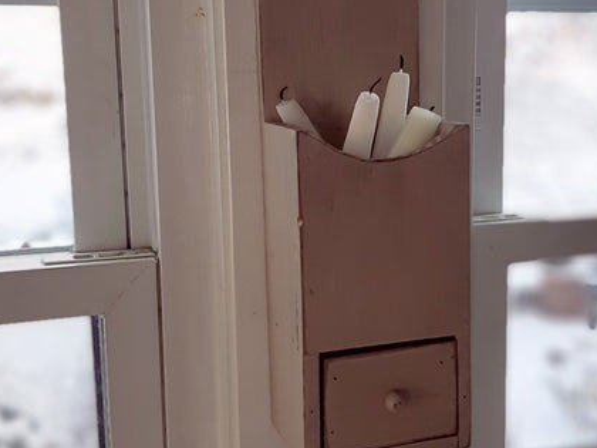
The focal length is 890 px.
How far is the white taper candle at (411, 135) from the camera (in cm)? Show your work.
Opposite edges: (419, 106), (394, 158)
Physical size ≈ 4.5 cm
Apparent size = sqrt((419 - 394)^2 + (158 - 106)^2) = 58 px
Distance from the camera = focal length * physical size / apparent size = 890 * 4.5 / 58 = 69.1 cm
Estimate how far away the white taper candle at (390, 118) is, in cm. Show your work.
Opposite edges: (403, 65), (381, 159)
Physical size ≈ 7.8 cm
Apparent size = sqrt((403 - 381)^2 + (159 - 65)^2) = 97 px
Distance from the camera = focal length * physical size / apparent size = 890 * 7.8 / 97 = 71.6 cm
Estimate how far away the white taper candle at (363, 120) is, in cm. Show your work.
Opposite edges: (369, 91), (355, 157)
Physical size ≈ 5.2 cm
Apparent size = sqrt((369 - 355)^2 + (157 - 91)^2) = 67 px
Distance from the camera = focal length * physical size / apparent size = 890 * 5.2 / 67 = 69.1 cm
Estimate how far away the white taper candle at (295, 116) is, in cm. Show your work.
Opposite edges: (288, 99), (317, 138)
Physical size ≈ 3.9 cm
Apparent size = sqrt((317 - 288)^2 + (138 - 99)^2) = 49 px
Distance from the camera = focal length * physical size / apparent size = 890 * 3.9 / 49 = 70.8 cm
